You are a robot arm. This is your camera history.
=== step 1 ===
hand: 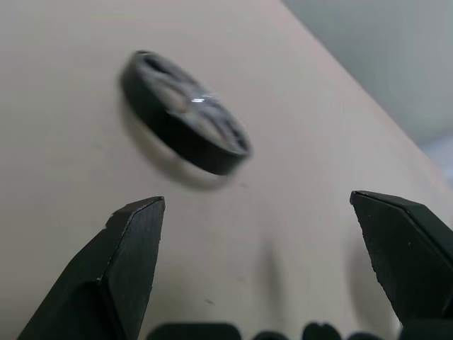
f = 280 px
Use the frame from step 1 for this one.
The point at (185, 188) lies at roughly 15 centimetres from the camera.
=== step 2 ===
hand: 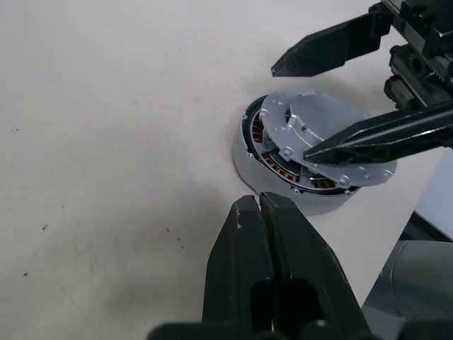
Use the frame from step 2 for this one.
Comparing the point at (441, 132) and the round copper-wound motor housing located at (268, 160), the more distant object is the round copper-wound motor housing located at (268, 160).
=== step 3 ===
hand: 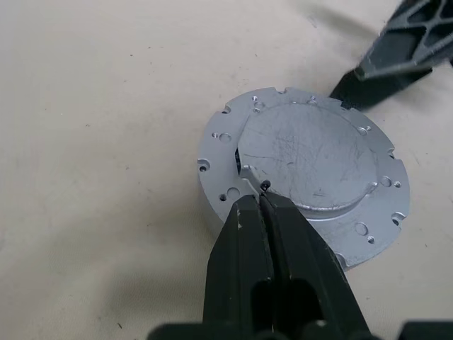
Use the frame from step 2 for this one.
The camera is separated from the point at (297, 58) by 18 centimetres.
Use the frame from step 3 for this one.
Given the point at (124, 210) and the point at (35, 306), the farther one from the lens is the point at (124, 210).
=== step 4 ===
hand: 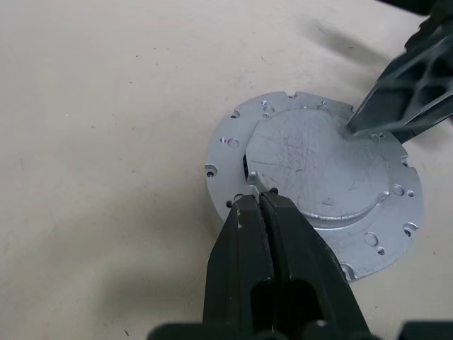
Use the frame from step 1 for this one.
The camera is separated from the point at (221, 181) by 17 centimetres.
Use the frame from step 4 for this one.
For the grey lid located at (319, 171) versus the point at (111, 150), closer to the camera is the grey lid located at (319, 171).
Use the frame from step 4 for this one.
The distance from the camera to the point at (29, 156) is 13 centimetres.
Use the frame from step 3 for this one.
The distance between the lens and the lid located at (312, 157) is 12 centimetres.
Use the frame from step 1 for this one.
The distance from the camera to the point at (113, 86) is 15 centimetres.
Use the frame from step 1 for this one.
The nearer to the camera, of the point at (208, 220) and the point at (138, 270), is the point at (138, 270).
